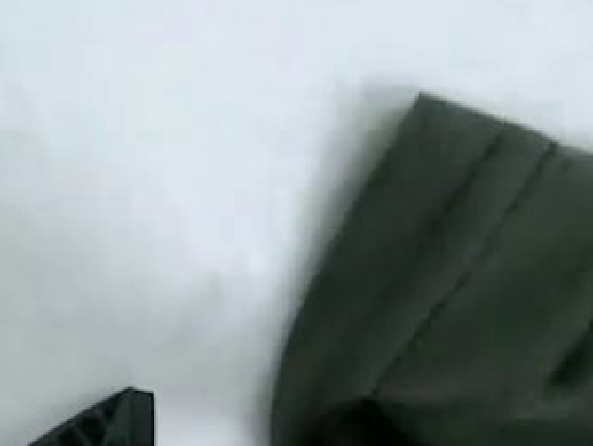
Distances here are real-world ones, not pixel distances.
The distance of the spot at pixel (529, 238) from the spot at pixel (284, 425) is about five centimetres.
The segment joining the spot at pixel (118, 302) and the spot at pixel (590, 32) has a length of eight centimetres.
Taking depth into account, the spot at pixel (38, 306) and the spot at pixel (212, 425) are four centimetres apart.
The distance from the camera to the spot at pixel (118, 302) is twelve centimetres.
